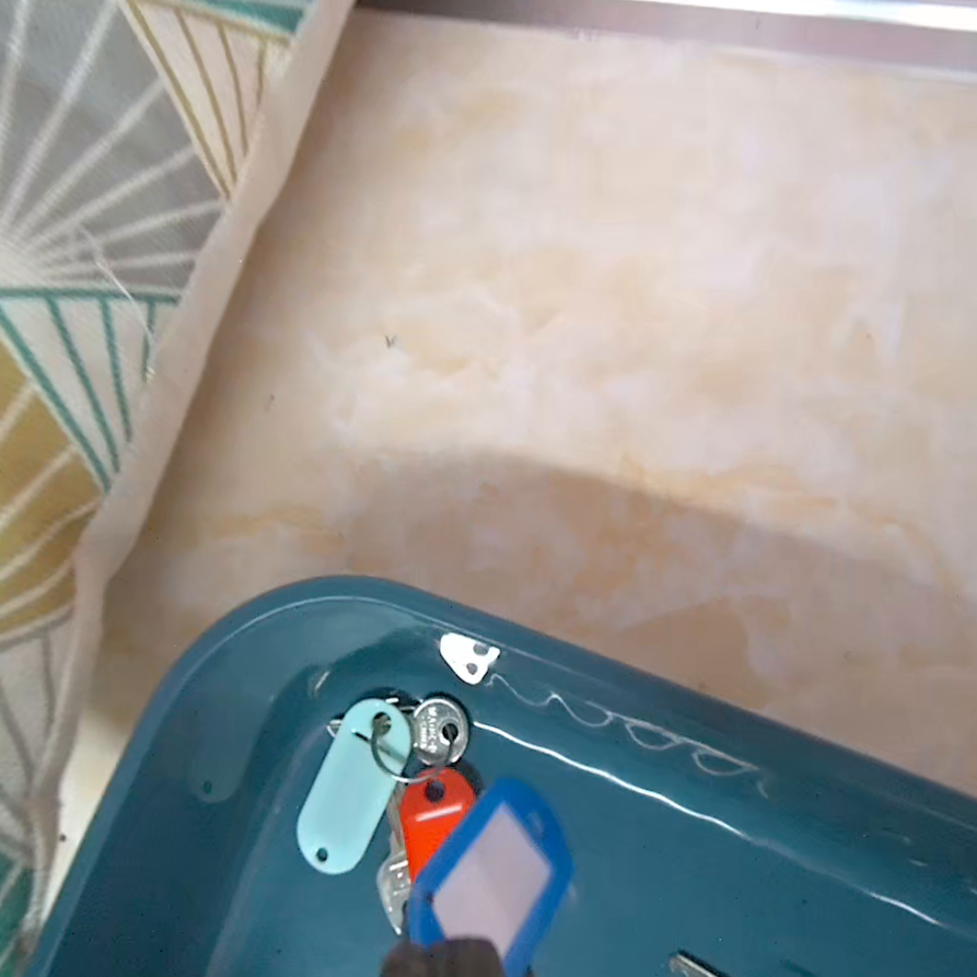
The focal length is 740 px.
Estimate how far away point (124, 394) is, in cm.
18.3
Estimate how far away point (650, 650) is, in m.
0.214
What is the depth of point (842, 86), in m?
0.251
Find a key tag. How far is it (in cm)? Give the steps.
Location: (498, 868)
Opposite edges: (440, 850), (559, 906)
Apparent span = sqrt((559 - 440)**2 + (906 - 850)**2) = 132 px
True span ~ 3.5 cm
Depth = focal length * true span / apparent span = 740 * 3.5 / 132 = 19.6 cm
